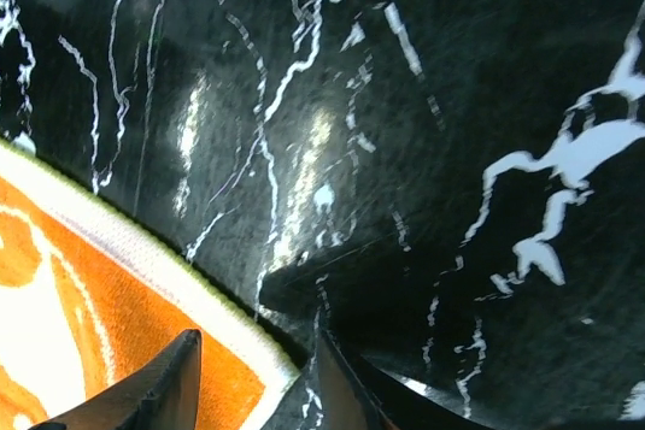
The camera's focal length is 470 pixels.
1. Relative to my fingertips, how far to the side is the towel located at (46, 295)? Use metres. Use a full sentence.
In the left-right direction, the towel located at (46, 295) is displaced from the claw by 0.095 m left.
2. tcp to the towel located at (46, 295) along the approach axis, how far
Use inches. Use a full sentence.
Projected onto the approach axis, the distance from the fingertips to the towel located at (46, 295) comes to 1.9 in.
